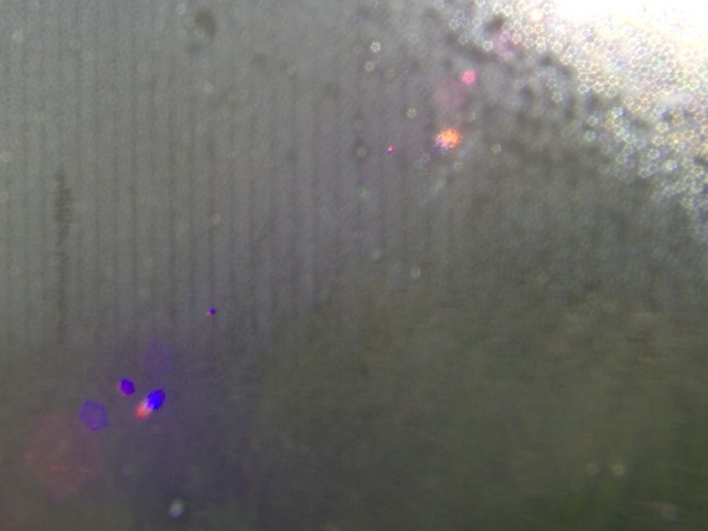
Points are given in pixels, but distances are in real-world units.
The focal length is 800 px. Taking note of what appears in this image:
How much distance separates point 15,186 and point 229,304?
91.3 inches

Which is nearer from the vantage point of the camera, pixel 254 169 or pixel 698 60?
pixel 698 60

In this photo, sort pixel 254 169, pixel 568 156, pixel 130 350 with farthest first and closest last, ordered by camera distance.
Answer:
pixel 254 169 → pixel 568 156 → pixel 130 350

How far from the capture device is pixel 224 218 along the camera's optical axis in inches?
266

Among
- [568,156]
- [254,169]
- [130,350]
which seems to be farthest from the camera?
[254,169]

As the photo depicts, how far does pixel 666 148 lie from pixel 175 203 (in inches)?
156

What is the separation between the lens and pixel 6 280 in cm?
719

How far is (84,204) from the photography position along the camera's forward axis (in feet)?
22.9

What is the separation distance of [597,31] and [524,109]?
29.7 inches

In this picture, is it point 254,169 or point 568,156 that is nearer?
point 568,156

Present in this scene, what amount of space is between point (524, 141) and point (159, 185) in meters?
3.08

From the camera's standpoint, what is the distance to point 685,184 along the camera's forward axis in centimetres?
607

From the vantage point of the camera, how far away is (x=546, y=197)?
6.23 meters

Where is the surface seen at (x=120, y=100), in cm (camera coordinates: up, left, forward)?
(141, 208, 690)

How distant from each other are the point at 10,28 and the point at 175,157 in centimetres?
202

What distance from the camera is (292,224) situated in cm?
666

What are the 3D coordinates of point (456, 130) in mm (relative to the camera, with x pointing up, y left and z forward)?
(1039, -802, 6379)

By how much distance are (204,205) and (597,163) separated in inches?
126

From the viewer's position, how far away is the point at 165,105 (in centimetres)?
682

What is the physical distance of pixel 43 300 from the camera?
7114mm

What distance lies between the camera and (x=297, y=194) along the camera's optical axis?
666 cm

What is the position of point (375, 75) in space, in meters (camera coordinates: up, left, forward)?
(1.49, -0.17, 6.43)

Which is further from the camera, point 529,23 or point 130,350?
point 529,23
